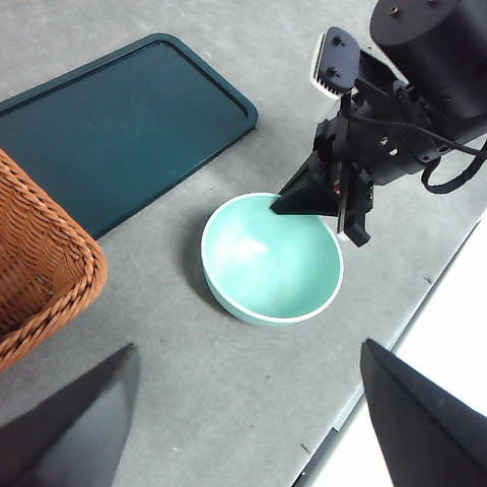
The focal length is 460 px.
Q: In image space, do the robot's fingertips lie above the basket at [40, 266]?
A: No.
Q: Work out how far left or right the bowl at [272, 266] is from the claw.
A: Right 0.7 inches.
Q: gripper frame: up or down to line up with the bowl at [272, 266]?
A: Down.
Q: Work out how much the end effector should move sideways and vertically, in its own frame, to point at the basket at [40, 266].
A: Left 6.4 inches; down 2.7 inches.
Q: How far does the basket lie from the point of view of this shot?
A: 14.0 inches.
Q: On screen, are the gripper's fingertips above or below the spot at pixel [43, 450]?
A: Above.
